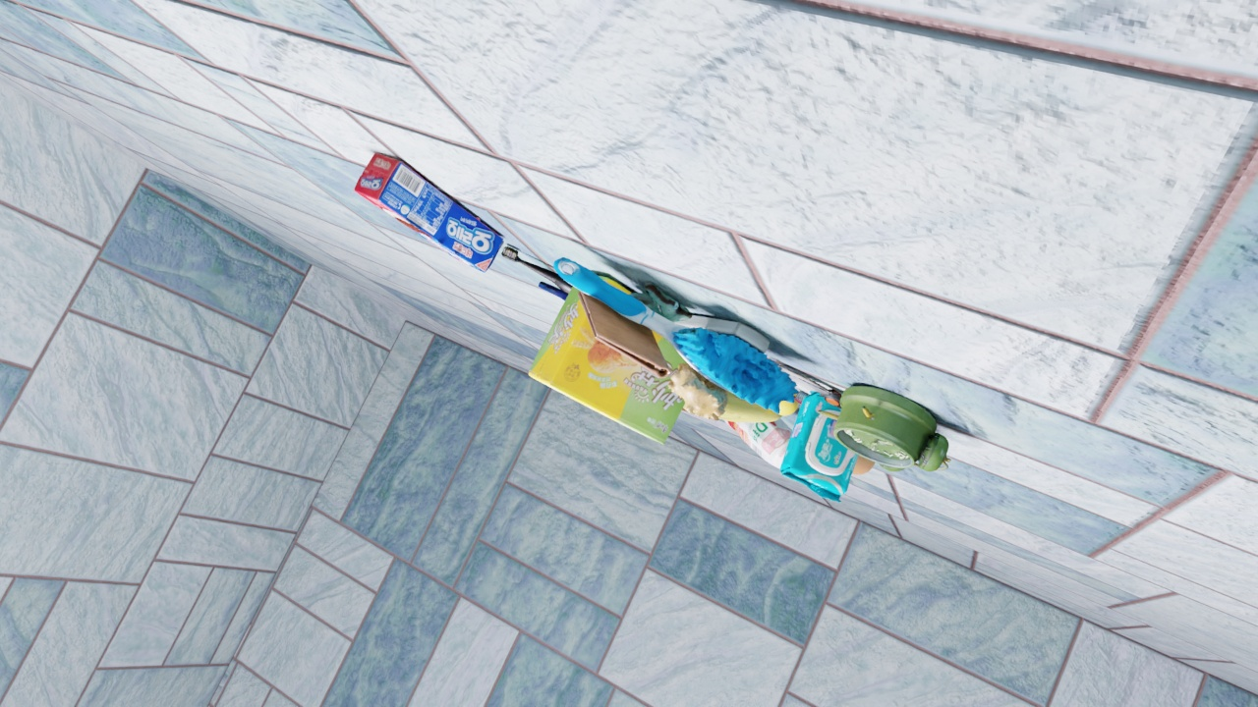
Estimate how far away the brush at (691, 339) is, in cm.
105.7
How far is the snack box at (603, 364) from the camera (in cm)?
120.5
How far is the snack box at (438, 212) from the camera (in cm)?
113.9
